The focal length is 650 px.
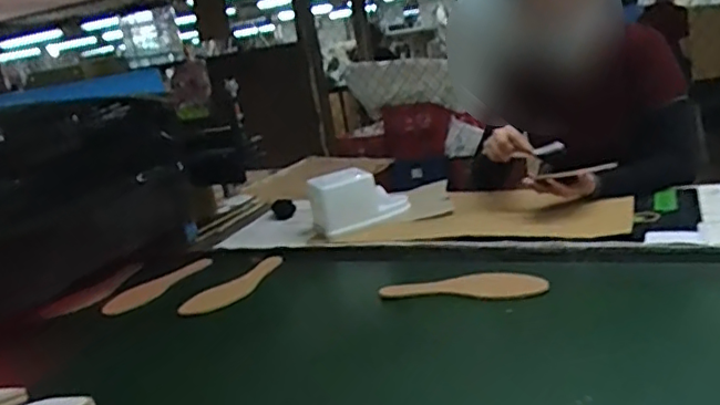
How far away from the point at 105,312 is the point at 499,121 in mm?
791

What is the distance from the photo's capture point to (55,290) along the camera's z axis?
1145 mm

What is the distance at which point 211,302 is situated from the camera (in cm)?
108.0

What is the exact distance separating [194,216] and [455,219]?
551mm

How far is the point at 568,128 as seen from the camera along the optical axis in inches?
49.19

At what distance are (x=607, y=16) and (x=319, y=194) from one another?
0.617 metres

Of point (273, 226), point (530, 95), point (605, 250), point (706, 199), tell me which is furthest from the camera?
point (273, 226)

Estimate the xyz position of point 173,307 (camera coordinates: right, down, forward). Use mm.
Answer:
(-314, 176, 1095)

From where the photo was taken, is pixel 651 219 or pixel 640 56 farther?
pixel 640 56

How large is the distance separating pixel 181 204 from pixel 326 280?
15.24 inches

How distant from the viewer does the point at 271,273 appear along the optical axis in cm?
115.9

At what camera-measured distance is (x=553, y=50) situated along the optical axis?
1223 mm

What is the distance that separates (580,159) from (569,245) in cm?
28.1

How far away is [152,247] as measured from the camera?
50.90 inches

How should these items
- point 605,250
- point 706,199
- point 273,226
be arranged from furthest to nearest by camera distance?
point 273,226 > point 706,199 > point 605,250

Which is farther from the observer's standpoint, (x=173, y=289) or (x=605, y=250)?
(x=173, y=289)

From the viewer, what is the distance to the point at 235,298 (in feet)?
3.617

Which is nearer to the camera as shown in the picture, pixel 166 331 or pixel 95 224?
pixel 166 331

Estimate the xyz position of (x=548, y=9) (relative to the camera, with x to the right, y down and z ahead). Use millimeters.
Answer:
(341, -349, 1177)

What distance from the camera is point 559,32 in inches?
47.41

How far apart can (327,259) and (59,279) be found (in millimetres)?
484

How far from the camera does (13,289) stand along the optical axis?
108.7 centimetres

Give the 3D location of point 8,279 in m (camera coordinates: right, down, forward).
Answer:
(-0.577, 0.126, 1.068)
